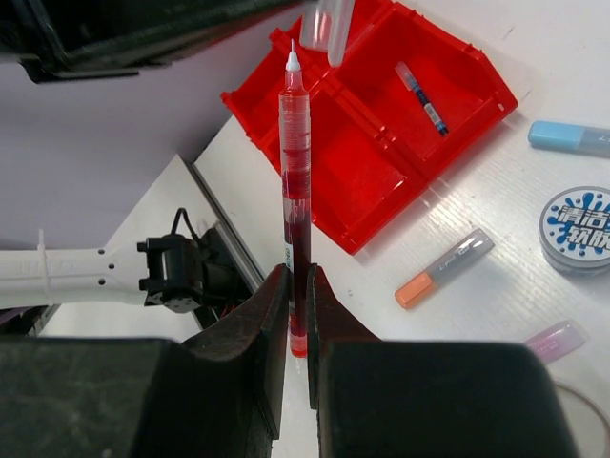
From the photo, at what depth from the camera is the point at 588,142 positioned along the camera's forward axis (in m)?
0.351

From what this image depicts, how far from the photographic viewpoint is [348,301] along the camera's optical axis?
0.457 m

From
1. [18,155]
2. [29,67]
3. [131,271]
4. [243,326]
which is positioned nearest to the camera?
[243,326]

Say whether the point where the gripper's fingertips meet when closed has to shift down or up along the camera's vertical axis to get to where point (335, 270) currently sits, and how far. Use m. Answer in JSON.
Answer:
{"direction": "down", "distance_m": 0.037}

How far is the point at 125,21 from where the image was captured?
0.380 feet

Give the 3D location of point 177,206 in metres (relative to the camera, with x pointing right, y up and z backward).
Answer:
(-0.241, 0.035, -0.664)

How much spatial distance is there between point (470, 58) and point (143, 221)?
606 millimetres

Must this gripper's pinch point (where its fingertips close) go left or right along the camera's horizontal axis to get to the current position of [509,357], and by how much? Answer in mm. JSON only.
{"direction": "right", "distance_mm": 24}

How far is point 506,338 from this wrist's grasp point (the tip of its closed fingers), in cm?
29.9

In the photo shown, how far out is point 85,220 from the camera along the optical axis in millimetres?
693

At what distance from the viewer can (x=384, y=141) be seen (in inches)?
15.59

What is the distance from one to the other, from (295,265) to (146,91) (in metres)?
0.580

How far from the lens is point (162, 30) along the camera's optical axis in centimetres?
11.3

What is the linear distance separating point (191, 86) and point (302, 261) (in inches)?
23.31

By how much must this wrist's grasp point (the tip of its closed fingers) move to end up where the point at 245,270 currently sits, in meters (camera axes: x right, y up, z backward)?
(-0.092, -0.045, -0.393)

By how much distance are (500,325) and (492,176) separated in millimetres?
157

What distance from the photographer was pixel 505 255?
1.240 feet

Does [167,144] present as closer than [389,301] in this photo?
No

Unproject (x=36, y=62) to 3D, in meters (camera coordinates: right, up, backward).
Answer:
(-0.087, 0.051, -0.116)

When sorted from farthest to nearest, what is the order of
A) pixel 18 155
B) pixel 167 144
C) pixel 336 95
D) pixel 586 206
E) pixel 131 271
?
pixel 167 144 → pixel 18 155 → pixel 336 95 → pixel 131 271 → pixel 586 206

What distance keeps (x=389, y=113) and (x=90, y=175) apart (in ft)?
1.678

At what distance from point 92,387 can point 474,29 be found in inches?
21.36

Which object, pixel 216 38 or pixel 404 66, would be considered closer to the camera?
pixel 216 38

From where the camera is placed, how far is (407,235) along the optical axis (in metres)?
0.437

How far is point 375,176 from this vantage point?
477 millimetres

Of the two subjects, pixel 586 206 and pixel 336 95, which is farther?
pixel 336 95

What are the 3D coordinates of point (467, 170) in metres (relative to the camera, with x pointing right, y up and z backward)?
(0.173, 0.063, -0.419)
